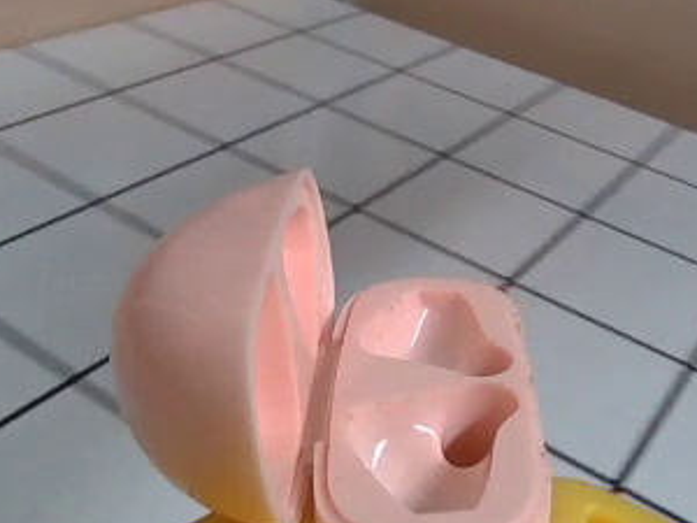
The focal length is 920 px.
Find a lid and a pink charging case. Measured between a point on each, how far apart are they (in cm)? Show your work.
Lid: at (226, 307), depth ≈ 7.2 cm
Pink charging case: at (386, 417), depth ≈ 8.4 cm
Difference across the image ≈ 1.7 cm
Depth difference = 8.4 - 7.2 = 1.2 cm
Distance = √(difference across the image² + depth difference²) = √(1.7² + 1.2²) = 2.1 cm
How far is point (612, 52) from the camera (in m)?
0.79
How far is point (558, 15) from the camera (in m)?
0.80
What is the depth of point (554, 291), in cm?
48.5
